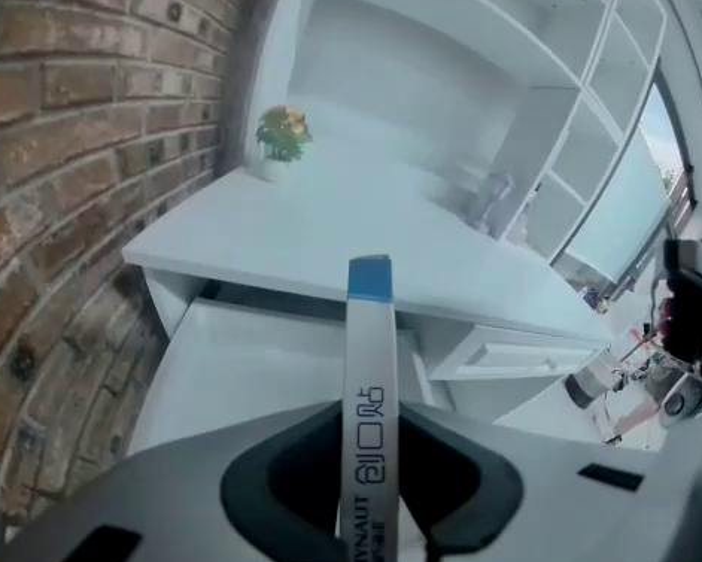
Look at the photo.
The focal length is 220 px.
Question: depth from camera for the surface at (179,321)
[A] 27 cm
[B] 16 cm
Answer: [A]

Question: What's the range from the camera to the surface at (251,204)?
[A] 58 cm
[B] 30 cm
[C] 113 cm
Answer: [B]

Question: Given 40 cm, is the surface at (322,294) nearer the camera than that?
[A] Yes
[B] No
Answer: [A]

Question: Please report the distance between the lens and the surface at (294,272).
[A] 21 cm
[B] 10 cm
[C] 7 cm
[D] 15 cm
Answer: [A]

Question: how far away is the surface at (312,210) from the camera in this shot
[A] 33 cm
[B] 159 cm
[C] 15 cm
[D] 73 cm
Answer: [A]

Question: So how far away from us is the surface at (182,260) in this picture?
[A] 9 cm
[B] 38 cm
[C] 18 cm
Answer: [C]

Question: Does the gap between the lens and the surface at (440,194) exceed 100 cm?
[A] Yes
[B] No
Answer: [B]

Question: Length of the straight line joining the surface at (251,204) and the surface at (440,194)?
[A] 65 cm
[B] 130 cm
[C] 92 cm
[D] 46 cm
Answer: [A]

